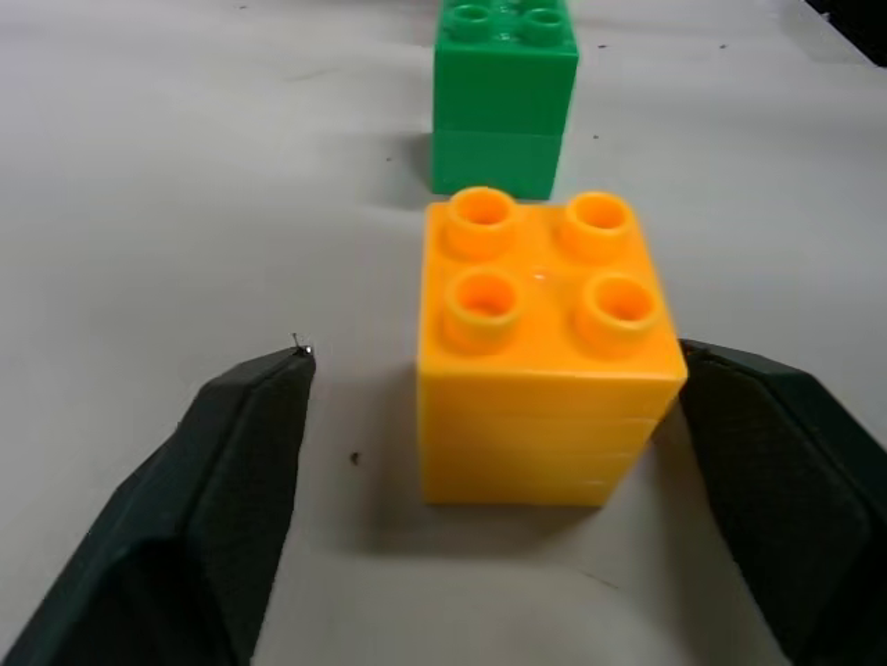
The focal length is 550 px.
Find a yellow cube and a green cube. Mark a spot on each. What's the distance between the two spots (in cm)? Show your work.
Yellow cube: pixel (548, 348), depth ≈ 6.7 cm
Green cube: pixel (503, 96), depth ≈ 12.2 cm
Difference in the image plane ≈ 5.5 cm
Depth difference = 12.2 − 6.7 = 5.5 cm
Distance = √(difference in the image plane² + depth difference²) = √(5.5² + 5.5²) = 7.8 cm
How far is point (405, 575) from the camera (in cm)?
8.2
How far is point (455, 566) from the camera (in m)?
0.083
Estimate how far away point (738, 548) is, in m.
0.076
